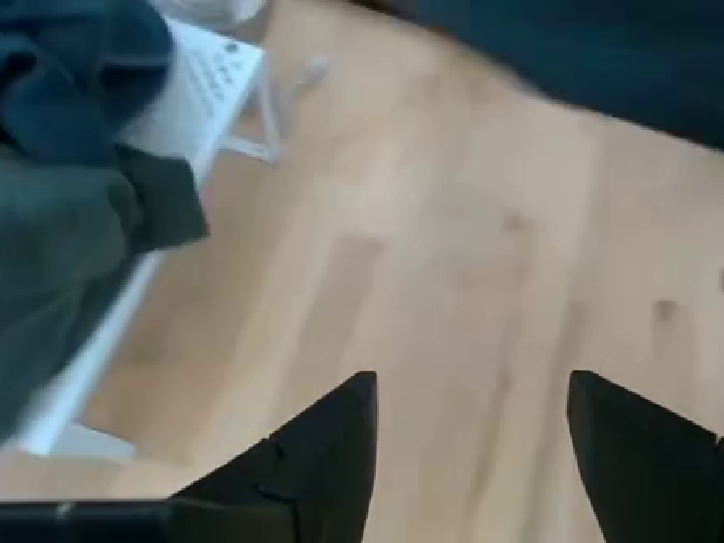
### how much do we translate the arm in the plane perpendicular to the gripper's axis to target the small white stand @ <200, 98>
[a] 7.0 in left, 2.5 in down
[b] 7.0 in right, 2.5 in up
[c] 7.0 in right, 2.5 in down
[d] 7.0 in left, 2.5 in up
d

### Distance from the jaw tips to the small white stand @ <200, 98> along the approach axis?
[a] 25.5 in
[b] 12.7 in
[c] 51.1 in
b

